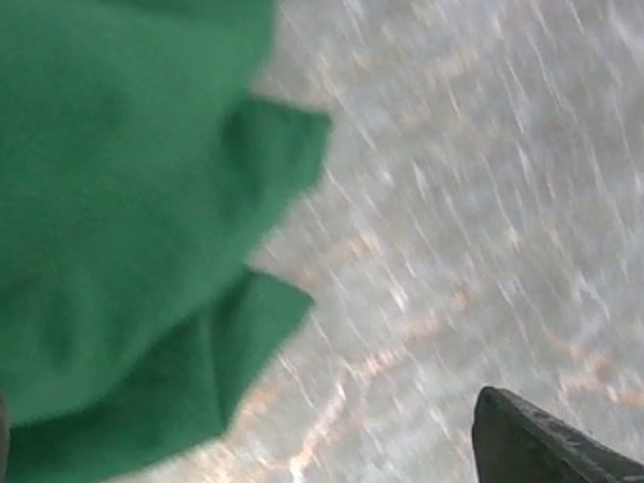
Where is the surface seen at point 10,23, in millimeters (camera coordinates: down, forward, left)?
(-43, 159, 62)

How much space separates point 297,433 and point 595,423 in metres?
0.128

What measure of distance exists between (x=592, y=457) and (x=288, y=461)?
0.542 feet

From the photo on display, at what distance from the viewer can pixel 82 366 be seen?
0.626ft

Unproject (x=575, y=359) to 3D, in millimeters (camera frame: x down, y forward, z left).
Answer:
(46, 320, -96)

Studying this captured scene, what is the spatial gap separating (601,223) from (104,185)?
0.732ft

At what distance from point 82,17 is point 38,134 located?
2.7 centimetres

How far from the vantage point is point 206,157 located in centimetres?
22.2

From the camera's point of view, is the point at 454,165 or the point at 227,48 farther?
the point at 454,165

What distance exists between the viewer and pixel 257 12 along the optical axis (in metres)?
0.238

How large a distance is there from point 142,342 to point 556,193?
0.183 metres

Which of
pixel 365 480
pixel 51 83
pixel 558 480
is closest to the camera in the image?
pixel 558 480

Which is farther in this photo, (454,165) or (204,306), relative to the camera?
(454,165)

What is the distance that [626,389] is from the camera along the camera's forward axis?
33.0 cm

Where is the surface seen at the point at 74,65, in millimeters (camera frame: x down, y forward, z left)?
(-36, 168, 51)

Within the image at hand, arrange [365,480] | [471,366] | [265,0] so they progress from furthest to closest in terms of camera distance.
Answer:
[471,366], [365,480], [265,0]

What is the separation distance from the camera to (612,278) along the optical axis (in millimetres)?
333

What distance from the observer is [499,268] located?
30.8 centimetres

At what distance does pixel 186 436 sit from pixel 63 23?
11.4 centimetres

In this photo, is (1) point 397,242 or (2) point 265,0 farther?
(1) point 397,242

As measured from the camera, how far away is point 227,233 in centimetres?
21.7

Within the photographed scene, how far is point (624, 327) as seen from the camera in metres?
0.333

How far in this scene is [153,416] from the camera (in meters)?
0.220
